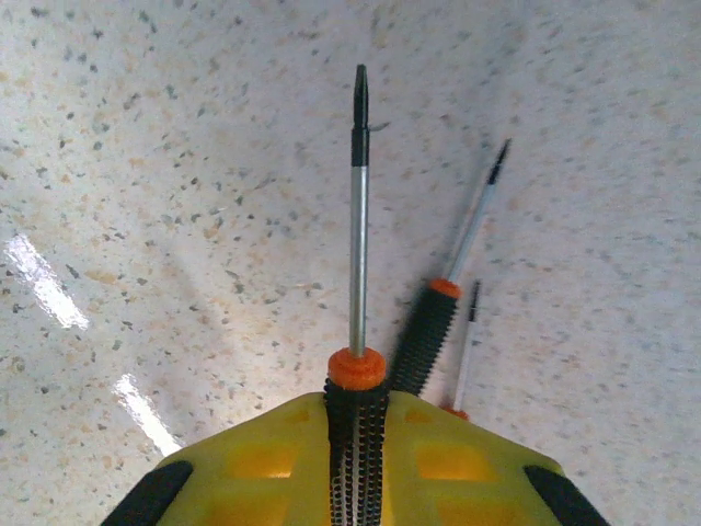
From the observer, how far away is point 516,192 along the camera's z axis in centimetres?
15.1

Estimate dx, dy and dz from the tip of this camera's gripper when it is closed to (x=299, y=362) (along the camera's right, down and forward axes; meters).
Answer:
(-0.018, -0.001, 0.050)

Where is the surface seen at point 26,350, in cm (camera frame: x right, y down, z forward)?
(-9.3, 2.5, 12.1)

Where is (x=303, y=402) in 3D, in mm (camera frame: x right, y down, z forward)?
(-9, 28, 84)

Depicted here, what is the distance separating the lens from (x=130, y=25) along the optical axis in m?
0.11

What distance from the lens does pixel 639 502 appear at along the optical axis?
0.20 metres

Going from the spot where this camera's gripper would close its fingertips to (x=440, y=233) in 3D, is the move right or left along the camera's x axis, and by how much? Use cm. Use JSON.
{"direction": "right", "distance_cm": 3.0}

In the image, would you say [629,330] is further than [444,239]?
Yes

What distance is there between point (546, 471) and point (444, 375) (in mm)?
100

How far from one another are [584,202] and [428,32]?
0.09m

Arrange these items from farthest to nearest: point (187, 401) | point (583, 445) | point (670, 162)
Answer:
point (583, 445) → point (670, 162) → point (187, 401)

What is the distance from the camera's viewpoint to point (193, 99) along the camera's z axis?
0.12m

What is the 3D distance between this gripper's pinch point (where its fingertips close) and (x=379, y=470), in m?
0.01

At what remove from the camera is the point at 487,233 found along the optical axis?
0.15 meters

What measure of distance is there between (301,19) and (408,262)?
0.267 ft

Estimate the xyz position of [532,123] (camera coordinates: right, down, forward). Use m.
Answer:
(0.063, -0.048, 0.147)

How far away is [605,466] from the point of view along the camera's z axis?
19.3cm

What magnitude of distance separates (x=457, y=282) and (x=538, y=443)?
0.09 m

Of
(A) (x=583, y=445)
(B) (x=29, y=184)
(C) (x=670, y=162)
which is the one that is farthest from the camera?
(A) (x=583, y=445)

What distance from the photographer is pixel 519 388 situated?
0.17m

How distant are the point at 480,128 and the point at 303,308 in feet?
0.28

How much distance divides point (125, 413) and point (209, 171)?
80mm

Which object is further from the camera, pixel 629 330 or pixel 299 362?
pixel 629 330

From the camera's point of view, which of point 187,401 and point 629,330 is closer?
point 187,401

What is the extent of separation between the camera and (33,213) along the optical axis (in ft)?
0.38

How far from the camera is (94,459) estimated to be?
0.436 feet

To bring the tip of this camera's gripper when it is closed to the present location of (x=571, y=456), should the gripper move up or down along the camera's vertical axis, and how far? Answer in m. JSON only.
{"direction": "down", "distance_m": 0.051}
